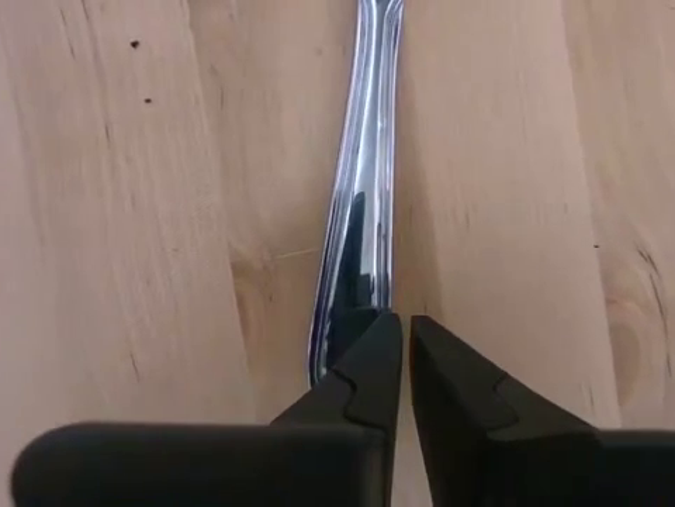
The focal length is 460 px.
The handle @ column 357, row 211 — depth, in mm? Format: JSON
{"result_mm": 100}

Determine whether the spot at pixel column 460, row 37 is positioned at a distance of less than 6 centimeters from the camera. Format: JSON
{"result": false}

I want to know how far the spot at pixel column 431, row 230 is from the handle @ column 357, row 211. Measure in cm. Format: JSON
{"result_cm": 1.7}

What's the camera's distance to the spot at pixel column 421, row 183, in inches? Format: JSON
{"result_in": 4.0}

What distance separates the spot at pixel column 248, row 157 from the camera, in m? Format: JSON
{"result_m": 0.101}

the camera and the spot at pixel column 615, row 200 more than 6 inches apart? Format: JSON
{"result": false}

